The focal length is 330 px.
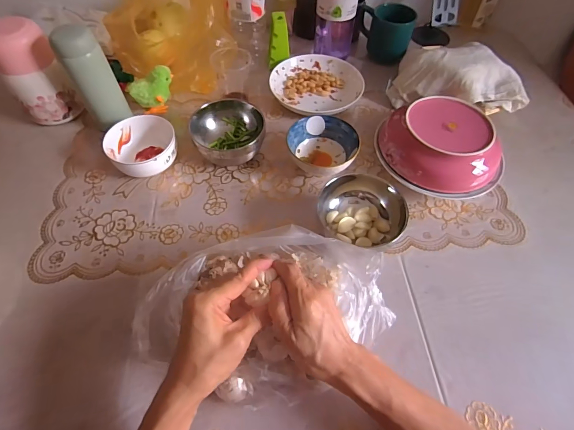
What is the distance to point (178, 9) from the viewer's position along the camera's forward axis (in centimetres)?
69.2

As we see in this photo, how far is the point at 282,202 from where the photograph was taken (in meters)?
0.52

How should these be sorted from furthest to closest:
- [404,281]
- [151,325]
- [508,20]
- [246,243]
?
[508,20] > [404,281] > [246,243] > [151,325]

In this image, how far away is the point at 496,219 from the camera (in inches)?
19.90

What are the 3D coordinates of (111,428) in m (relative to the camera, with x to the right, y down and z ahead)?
(-0.183, 0.223, 0.349)

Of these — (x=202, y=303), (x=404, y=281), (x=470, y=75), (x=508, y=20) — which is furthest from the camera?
(x=508, y=20)

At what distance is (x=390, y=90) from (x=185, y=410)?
60.6cm

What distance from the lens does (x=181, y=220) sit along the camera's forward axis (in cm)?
49.6

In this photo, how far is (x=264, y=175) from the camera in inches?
21.38

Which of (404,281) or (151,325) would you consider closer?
(151,325)

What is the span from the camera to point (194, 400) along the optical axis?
0.28 metres

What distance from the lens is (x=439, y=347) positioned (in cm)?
40.1

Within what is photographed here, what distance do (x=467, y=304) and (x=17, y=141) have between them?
770 mm

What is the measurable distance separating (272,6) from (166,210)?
530mm

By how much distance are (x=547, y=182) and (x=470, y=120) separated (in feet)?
0.63

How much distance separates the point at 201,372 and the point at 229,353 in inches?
1.07

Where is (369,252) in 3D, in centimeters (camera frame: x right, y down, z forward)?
(9.2, 4.2, 37.6)

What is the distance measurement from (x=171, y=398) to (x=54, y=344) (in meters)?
0.21

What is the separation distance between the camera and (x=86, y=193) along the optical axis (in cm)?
52.0

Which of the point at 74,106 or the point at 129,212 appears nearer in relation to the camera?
the point at 129,212

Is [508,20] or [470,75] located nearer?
[470,75]

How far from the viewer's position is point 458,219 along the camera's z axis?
50.3 centimetres

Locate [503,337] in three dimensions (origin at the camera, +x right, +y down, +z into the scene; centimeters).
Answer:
(26.5, 15.0, 40.9)
